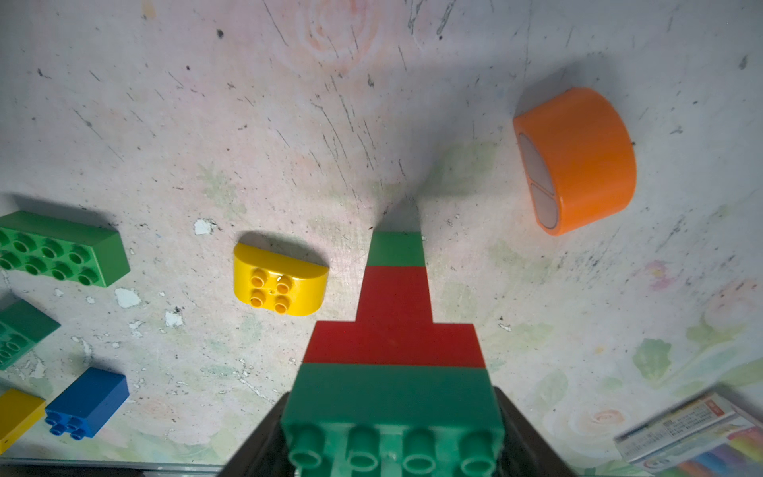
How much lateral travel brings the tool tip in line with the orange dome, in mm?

right by 84 mm

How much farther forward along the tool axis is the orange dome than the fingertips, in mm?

approx. 60 mm

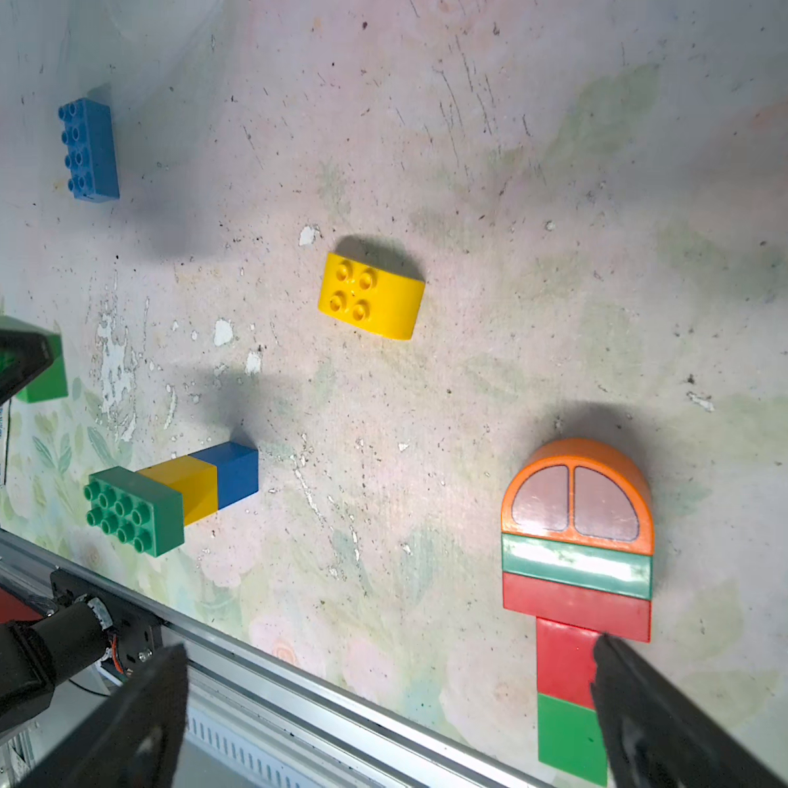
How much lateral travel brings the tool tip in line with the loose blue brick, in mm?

left by 229 mm

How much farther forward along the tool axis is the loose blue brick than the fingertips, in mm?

approx. 327 mm

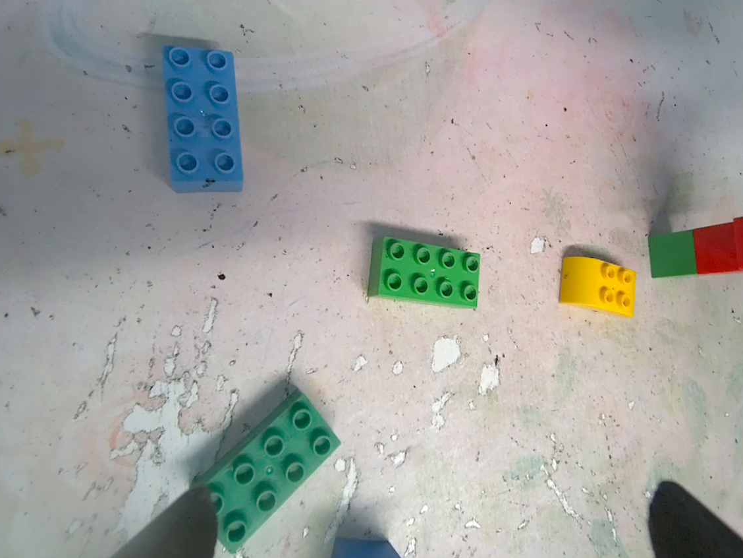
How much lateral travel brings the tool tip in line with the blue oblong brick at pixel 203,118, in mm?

left by 111 mm

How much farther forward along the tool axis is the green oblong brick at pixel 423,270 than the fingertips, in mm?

approx. 157 mm

